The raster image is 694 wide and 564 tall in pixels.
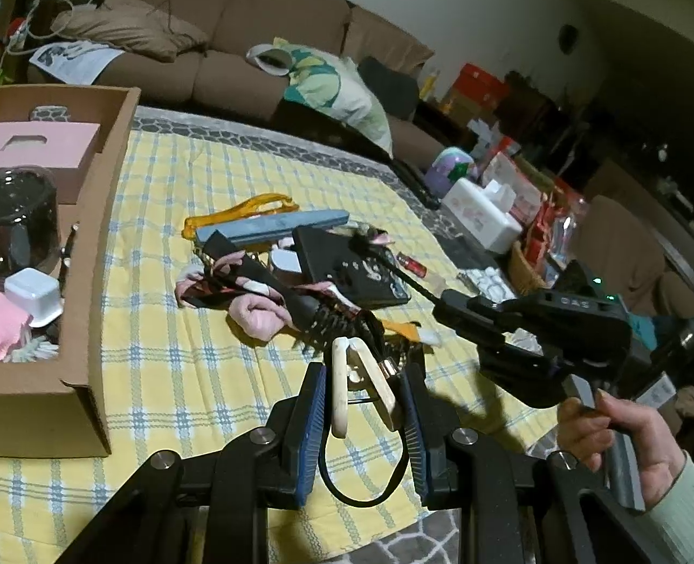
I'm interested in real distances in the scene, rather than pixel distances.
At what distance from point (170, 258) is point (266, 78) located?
0.983m

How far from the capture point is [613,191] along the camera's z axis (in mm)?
1539

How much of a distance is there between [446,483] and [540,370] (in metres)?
0.218

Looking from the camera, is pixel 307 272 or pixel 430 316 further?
pixel 430 316

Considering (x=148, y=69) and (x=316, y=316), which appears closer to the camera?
(x=316, y=316)

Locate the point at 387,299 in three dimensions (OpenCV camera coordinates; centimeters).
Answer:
(4.3, 1.8, 35.1)

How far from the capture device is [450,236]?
0.643 meters

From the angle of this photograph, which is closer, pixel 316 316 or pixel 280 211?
pixel 316 316

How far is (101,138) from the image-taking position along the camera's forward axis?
0.291 metres

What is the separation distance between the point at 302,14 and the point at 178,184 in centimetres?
146.6

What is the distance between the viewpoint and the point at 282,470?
6.8cm

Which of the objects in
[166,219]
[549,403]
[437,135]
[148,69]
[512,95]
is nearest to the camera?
[549,403]

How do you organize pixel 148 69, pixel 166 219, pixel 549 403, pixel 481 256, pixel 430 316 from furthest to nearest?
1. pixel 148 69
2. pixel 481 256
3. pixel 430 316
4. pixel 166 219
5. pixel 549 403

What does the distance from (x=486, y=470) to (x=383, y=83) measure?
172.5cm

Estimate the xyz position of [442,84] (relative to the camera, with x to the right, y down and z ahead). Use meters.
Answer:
(0.672, -1.432, 2.031)

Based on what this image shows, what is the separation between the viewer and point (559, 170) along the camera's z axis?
260.5cm

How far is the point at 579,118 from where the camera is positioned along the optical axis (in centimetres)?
256.6

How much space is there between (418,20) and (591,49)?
7.640 feet

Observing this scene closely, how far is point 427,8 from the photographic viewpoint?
5.016 feet

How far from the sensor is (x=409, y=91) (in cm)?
152.9

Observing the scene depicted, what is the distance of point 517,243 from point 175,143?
2.161 ft

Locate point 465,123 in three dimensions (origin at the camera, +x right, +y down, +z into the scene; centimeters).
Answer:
(76.0, -104.1, 190.1)

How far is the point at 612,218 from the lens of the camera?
1.359 metres
